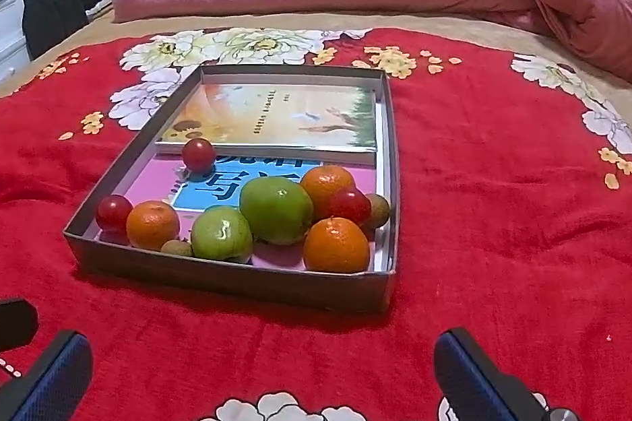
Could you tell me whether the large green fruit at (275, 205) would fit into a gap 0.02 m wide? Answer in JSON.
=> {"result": false}
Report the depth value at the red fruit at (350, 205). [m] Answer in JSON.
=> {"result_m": 0.268}
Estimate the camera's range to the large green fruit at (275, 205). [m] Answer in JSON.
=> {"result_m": 0.267}
